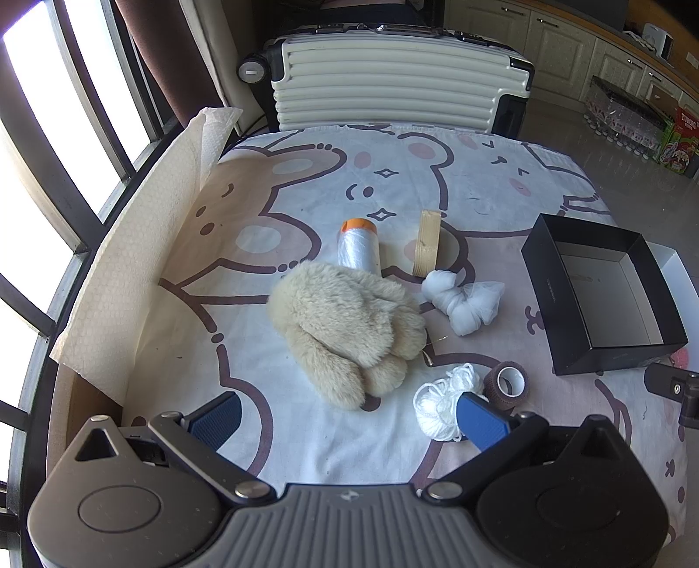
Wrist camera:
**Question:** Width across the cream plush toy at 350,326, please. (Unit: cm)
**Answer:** roughly 11.5 cm

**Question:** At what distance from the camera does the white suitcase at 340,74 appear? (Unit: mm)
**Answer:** roughly 450 mm

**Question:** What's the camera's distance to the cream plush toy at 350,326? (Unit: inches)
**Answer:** roughly 10.5 in

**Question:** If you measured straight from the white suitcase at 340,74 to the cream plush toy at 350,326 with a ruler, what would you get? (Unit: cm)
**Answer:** roughly 46.9 cm

